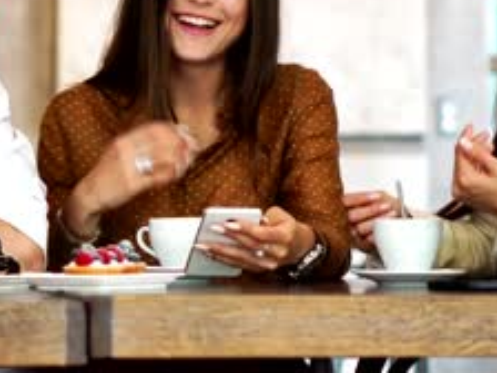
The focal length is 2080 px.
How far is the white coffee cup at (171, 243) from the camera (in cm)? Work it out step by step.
Edge pixels: (135, 240), (195, 240)
Actual span ≈ 7.5 cm
Span in the image = 195 - 135 = 60 px
Distance from the camera = focal length · actual span / span in the image = 2080 · 7.5 / 60 = 260.0 cm
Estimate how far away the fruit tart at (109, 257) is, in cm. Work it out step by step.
Edge pixels: (63, 266), (146, 266)
Actual span ≈ 9.3 cm
Span in the image = 146 - 63 = 83 px
Distance from the camera = focal length · actual span / span in the image = 2080 · 9.3 / 83 = 233.1 cm
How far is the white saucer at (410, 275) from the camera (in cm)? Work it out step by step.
Edge pixels: (355, 273), (465, 274)
Actual span ≈ 12.9 cm
Span in the image = √((465 - 355)² + (274 - 273)²) = 110 px
Distance from the camera = focal length · actual span / span in the image = 2080 · 12.9 / 110 = 243.9 cm
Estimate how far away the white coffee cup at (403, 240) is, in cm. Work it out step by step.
Edge pixels: (374, 238), (441, 238)
Actual span ≈ 8.1 cm
Span in the image = 441 - 374 = 67 px
Distance from the camera = focal length · actual span / span in the image = 2080 · 8.1 / 67 = 251.5 cm
